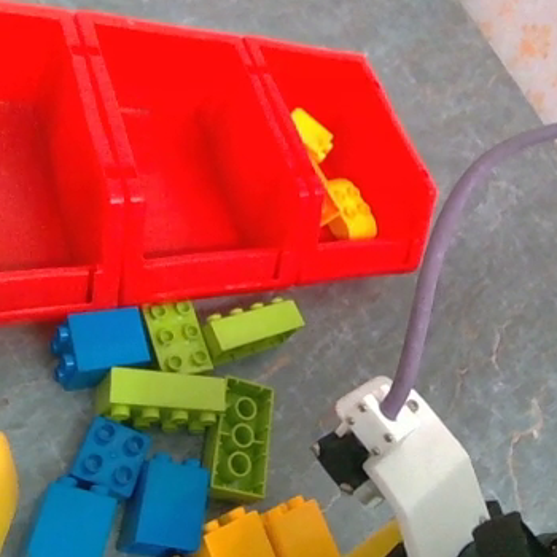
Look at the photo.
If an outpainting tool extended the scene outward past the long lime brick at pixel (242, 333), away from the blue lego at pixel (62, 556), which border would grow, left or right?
Right.
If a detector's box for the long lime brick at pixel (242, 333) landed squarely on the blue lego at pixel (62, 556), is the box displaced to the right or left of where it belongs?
Left.
